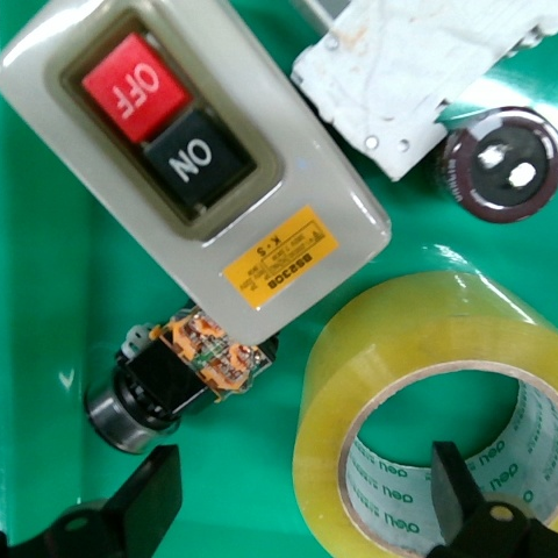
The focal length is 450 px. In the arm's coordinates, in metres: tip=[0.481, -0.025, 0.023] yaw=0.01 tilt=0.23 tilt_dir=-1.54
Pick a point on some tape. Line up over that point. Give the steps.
Tape: pixel (462, 407)
Spot straight below the gripper: (307, 454)
Gap right in the picture ≈ 0.065 m
Gap up in the picture ≈ -0.004 m
Picture right, in the arm's axes = (cos(yaw), sin(yaw)) = (cos(0.01), sin(0.01)) = (1.000, 0.010)
Picture up, in the arm's axes = (-sin(yaw), cos(yaw)) = (-0.010, 1.000)
Move = gap right × picture right + gap up × picture up = 0.065 × (1.000, 0.010) + (-0.004) × (-0.010, 1.000) = (0.065, -0.003) m
New position = tip + move = (0.481, -0.025) + (0.065, -0.003) = (0.546, -0.028) m
Distance to move = √(0.065² + (-0.003)²) = 0.065 m
Already lined up (within 0.02 m)? 0.065 ≥ 0.02, so no
